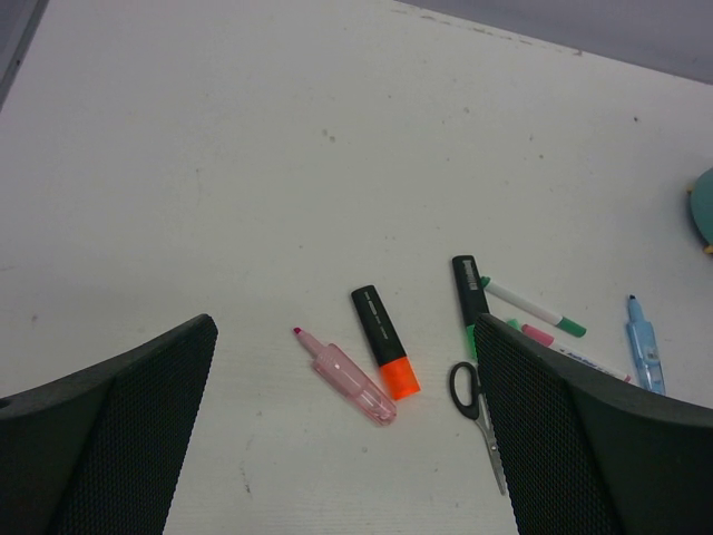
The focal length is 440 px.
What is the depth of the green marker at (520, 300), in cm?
46.3
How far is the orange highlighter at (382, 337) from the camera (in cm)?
38.7
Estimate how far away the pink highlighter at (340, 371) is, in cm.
37.4
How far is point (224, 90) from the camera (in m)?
0.454
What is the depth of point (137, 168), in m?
0.401
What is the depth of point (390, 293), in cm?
41.7
